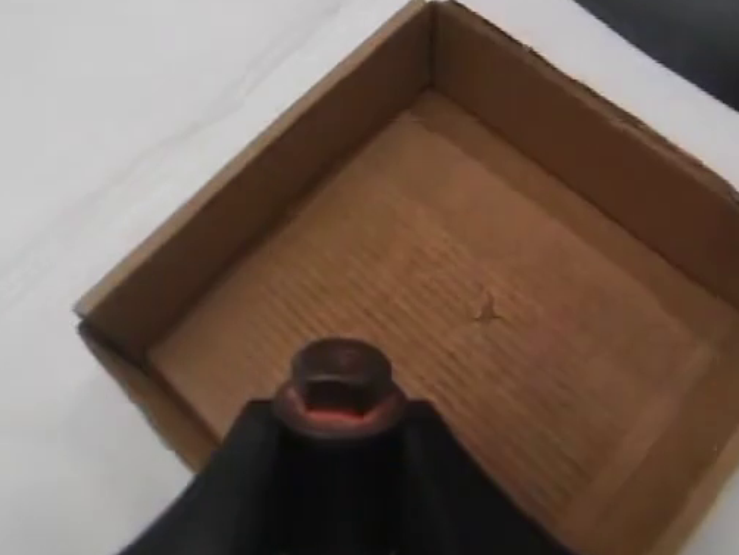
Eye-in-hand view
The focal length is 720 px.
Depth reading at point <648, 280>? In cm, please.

about 25.1 cm

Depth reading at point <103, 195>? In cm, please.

about 26.2 cm

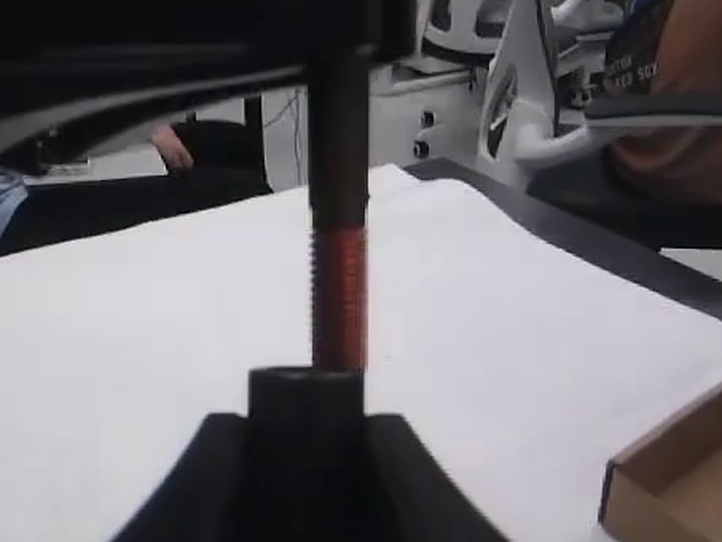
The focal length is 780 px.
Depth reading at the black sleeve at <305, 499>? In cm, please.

about 10.8 cm

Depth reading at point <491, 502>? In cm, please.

about 42.3 cm

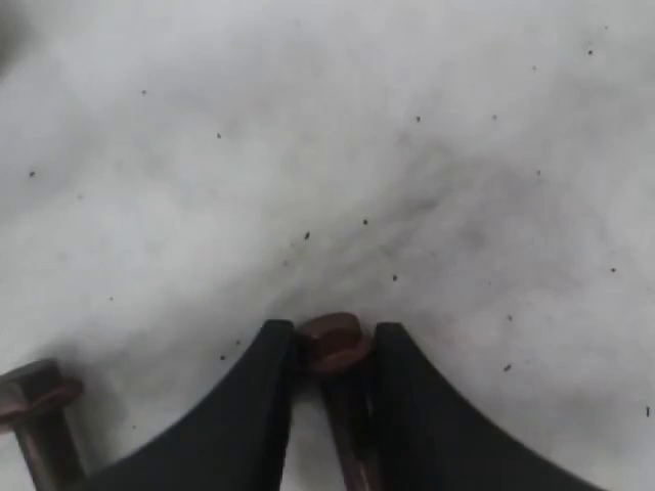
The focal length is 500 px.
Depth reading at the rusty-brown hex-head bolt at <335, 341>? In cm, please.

about 10.7 cm

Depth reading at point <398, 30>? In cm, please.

about 12.8 cm

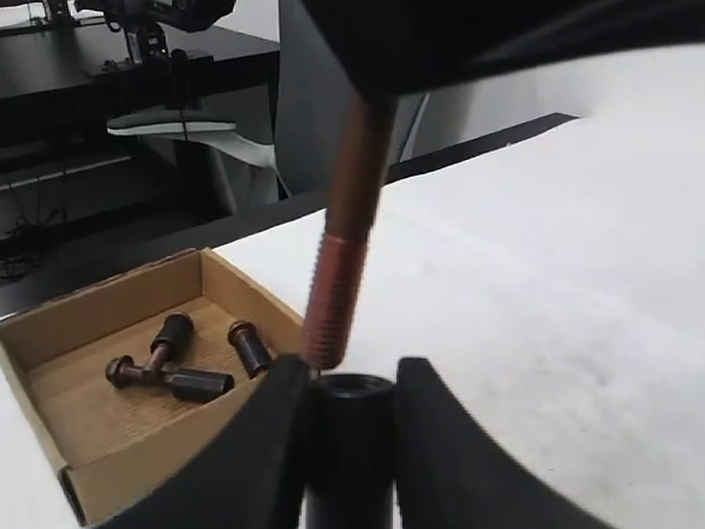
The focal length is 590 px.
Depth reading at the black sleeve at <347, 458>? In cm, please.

about 11.2 cm

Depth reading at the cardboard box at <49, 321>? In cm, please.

about 40.7 cm

